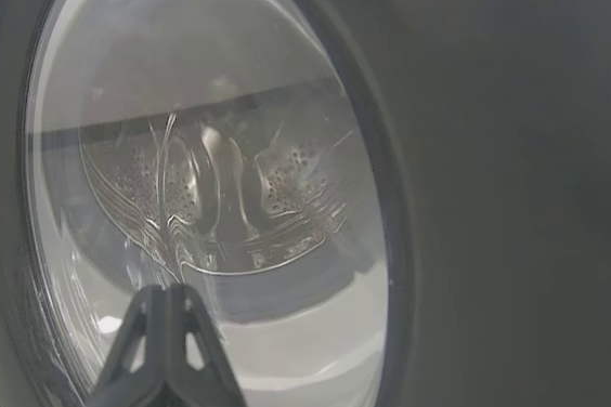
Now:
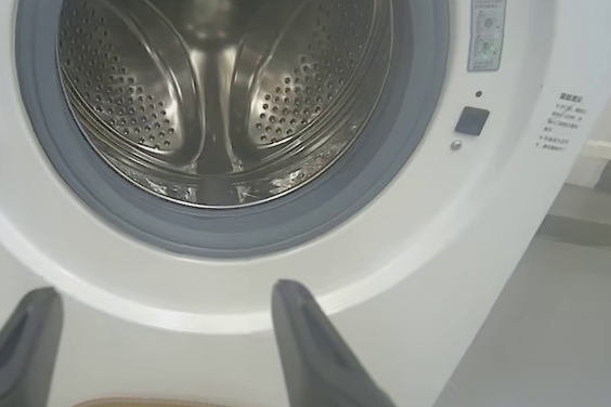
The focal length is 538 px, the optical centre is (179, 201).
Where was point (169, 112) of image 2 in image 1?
[190, 186]
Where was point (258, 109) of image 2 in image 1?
[268, 183]
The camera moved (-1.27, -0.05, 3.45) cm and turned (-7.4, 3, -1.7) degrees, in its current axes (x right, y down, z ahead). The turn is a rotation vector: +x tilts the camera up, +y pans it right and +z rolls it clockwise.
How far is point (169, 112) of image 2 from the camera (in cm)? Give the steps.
In image 1: (190, 186)
Lens distortion: small
Without the rotation = (190, 186) rotated by (7.4, -3, 1.7) degrees = (163, 116)
Parallax in x = 163 − 169 = -6 px, too small to triangulate
Depth ≈ 72.3 cm
